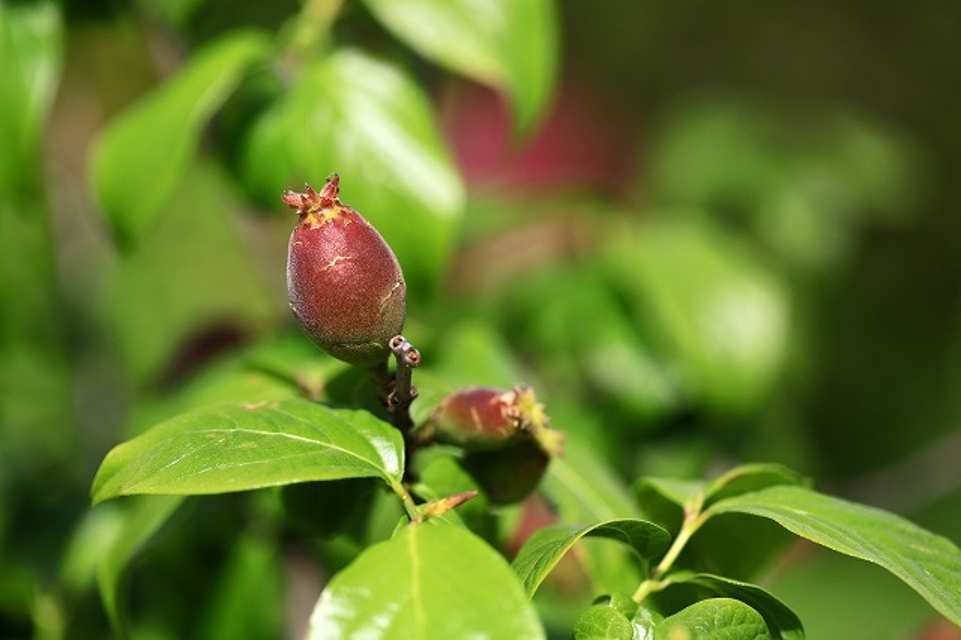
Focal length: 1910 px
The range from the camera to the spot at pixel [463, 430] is three hundred thirty-six millimetres.
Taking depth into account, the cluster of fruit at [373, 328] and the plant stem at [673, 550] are sixty-seven millimetres apart.
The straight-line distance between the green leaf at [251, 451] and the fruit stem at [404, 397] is thirty-four millimetres.
